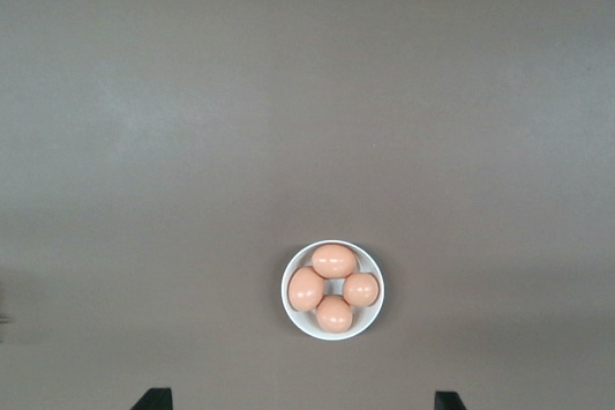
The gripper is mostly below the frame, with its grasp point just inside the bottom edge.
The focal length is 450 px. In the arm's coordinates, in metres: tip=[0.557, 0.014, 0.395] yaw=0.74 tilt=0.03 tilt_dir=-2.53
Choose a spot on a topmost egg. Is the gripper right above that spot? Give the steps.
Topmost egg: at (335, 261)
Where the gripper would land: (334, 255)
Gap right in the picture: about 0.000 m
Gap up in the picture: about -0.007 m
Picture right, in the arm's axes = (cos(yaw), sin(yaw)) = (cos(0.74), sin(0.74)) = (0.738, 0.674)
Picture up, in the arm's axes = (-sin(yaw), cos(yaw)) = (-0.674, 0.738)
Move = gap right * picture right + gap up * picture up = 0.000 * (0.738, 0.674) + (-0.007) * (-0.674, 0.738) = (0.005, -0.005) m
New position = tip + move = (0.557, 0.014) + (0.005, -0.005) = (0.562, 0.009) m
Length of the move = sqrt(0.005^2 + (-0.005)^2) = 0.007 m
Lined up (within 0.02 m)? 0.007 < 0.02, so yes
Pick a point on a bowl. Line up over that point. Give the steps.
Bowl: at (365, 315)
Where the gripper would land: (334, 255)
Gap right in the picture: about 0.035 m
Gap up in the picture: about -0.076 m
Picture right, in the arm's axes = (cos(yaw), sin(yaw)) = (cos(0.74), sin(0.74)) = (0.738, 0.674)
Picture up, in the arm's axes = (-sin(yaw), cos(yaw)) = (-0.674, 0.738)
Move = gap right * picture right + gap up * picture up = 0.035 * (0.738, 0.674) + (-0.076) * (-0.674, 0.738) = (0.077, -0.032) m
New position = tip + move = (0.557, 0.014) + (0.077, -0.032) = (0.634, -0.018) m
Length of the move = sqrt(0.077^2 + (-0.032)^2) = 0.083 m
Lined up to begin with (within 0.02 m)? 0.083 >= 0.02, so no
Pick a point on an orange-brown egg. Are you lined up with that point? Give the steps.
Orange-brown egg: at (306, 284)
Where the gripper would land: (334, 255)
Gap right in the picture: about -0.032 m
Gap up in the picture: about -0.034 m
Picture right, in the arm's axes = (cos(yaw), sin(yaw)) = (cos(0.74), sin(0.74)) = (0.738, 0.674)
Picture up, in the arm's axes = (-sin(yaw), cos(yaw)) = (-0.674, 0.738)
Move = gap right * picture right + gap up * picture up = -0.032 * (0.738, 0.674) + (-0.034) * (-0.674, 0.738) = (-0.001, -0.047) m
New position = tip + move = (0.557, 0.014) + (-0.001, -0.047) = (0.556, -0.033) m
Length of the move = sqrt((-0.001)^2 + (-0.047)^2) = 0.047 m
Lined up (within 0.02 m)? 0.047 >= 0.02, so no
